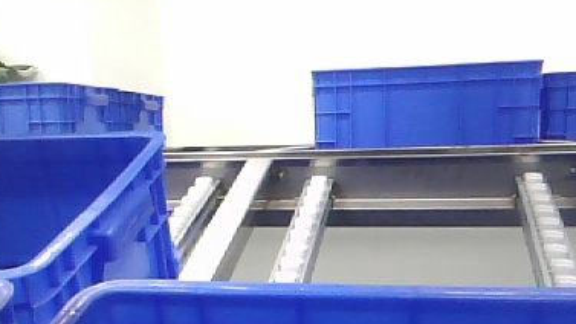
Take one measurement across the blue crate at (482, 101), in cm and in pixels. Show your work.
True size ≈ 42.0 cm
Opposite edges: (315, 110), (538, 101)
Size in pixels = sqrt((538 - 315)^2 + (110 - 101)^2) = 223 px
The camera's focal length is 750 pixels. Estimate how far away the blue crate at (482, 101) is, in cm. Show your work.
Distance from the camera = focal length * true size / size in pixels = 750 * 42.0 / 223 = 141.3 cm
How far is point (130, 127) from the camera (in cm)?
184.9
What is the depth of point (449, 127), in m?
1.46
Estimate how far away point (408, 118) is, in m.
1.47
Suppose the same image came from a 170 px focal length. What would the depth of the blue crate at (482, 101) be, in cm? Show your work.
Distance from the camera = focal length * true size / size in pixels = 170 * 42.0 / 223 = 32.0 cm
